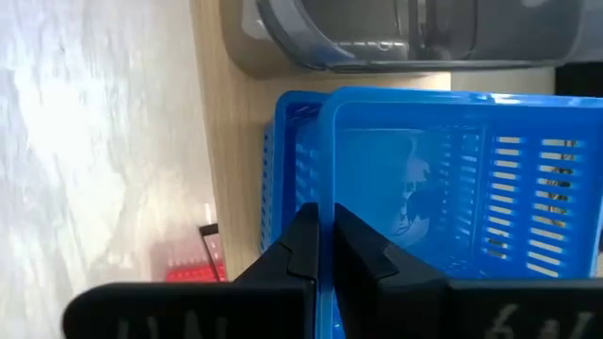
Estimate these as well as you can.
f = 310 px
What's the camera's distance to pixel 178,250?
The camera sees pixel 178,250 at a depth of 32.9 cm.
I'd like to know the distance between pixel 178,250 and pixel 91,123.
The distance of pixel 178,250 from pixel 91,123 is about 15.1 cm.
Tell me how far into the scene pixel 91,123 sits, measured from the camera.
Pixel 91,123 lies at roughly 28.2 cm from the camera.
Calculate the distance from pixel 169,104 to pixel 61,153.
The direct distance between pixel 169,104 and pixel 61,153 works out to 10.4 cm.
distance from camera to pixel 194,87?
The distance between the lens and pixel 194,87 is 31.8 cm.
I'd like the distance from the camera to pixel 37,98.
In camera coordinates, pixel 37,98 has a depth of 26.3 cm.
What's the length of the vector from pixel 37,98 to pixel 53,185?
As the crow flies, pixel 37,98 to pixel 53,185 is 7.7 cm.
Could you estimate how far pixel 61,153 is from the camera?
Pixel 61,153 sits 27.5 cm from the camera.
